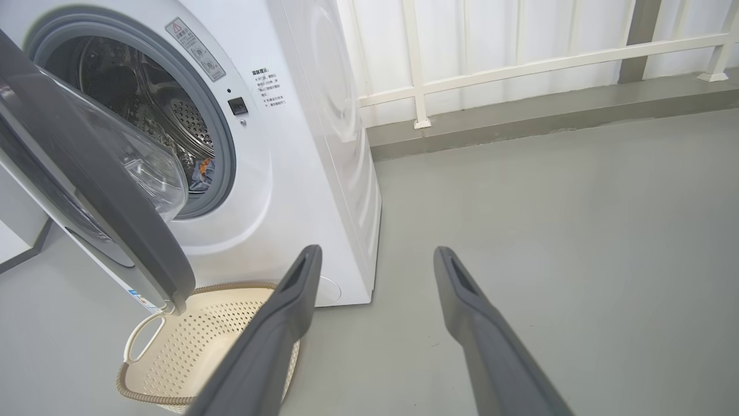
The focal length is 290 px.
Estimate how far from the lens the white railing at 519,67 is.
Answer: Approx. 0.988 m
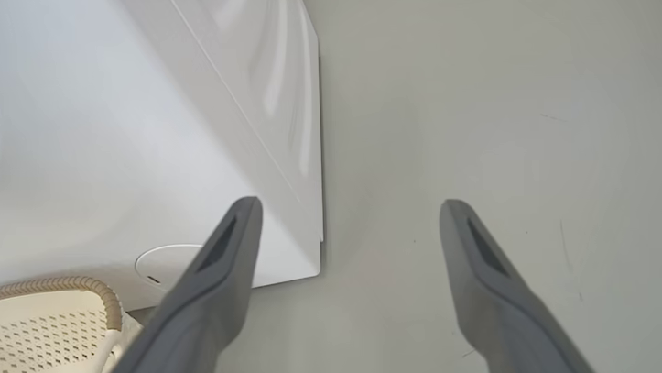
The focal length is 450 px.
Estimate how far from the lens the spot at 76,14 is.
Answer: Approx. 0.204 m
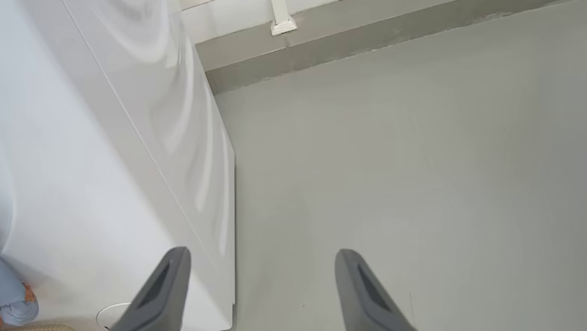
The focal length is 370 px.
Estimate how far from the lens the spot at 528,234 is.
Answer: Approx. 0.464 m
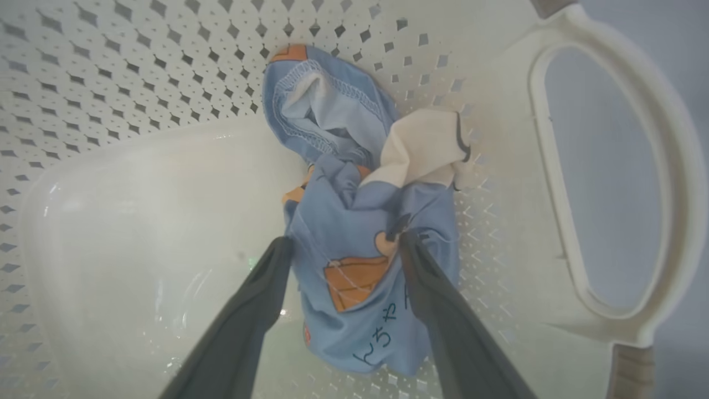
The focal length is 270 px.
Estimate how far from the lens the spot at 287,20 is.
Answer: Approx. 0.114 m
